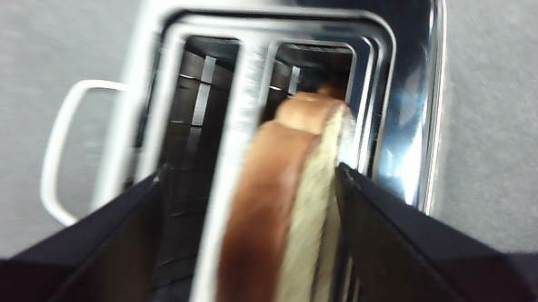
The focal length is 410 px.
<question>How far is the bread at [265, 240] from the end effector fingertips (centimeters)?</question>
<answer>1.3</answer>
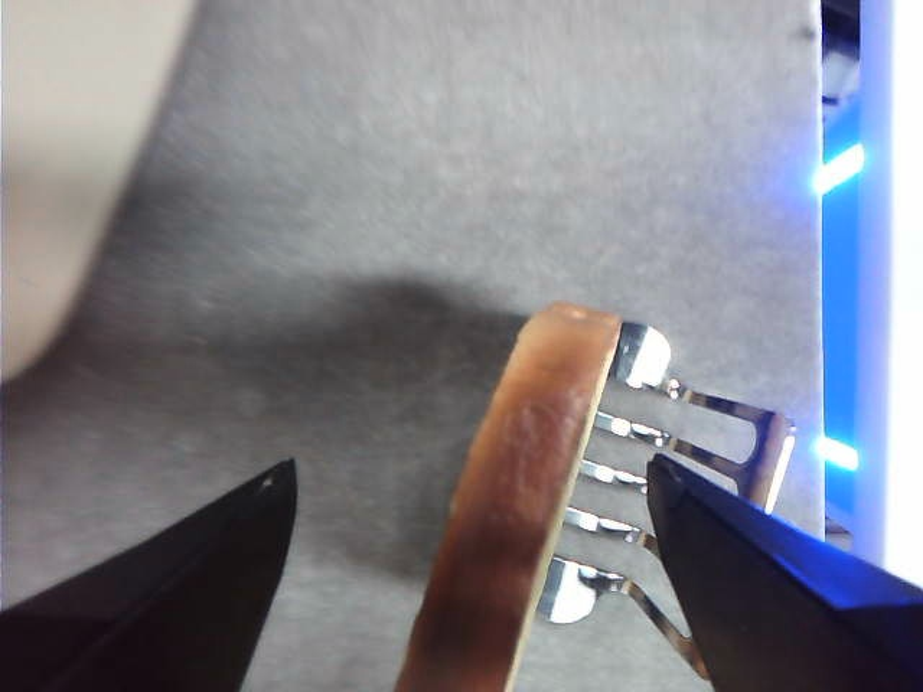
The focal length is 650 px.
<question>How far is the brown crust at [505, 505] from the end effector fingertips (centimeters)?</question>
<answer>1.6</answer>
